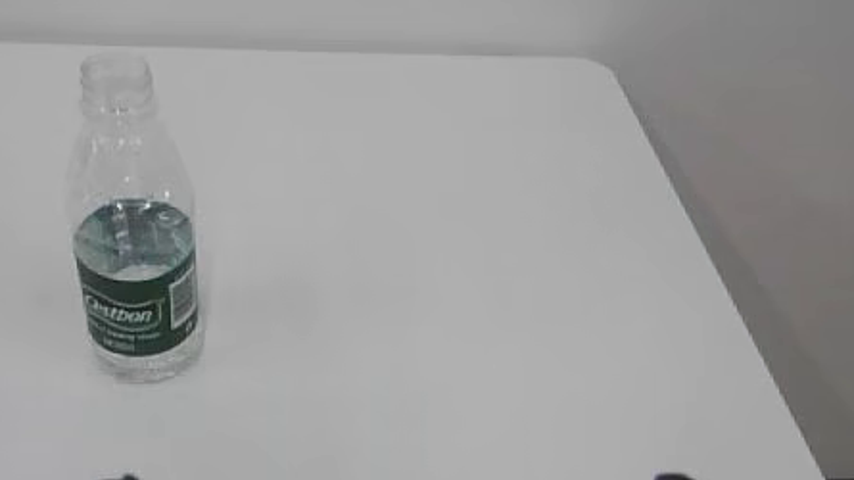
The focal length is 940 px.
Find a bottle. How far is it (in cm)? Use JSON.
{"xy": [127, 187], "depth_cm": 41.7}
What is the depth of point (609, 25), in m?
0.770
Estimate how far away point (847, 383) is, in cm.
112.5
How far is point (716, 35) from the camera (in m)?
0.781
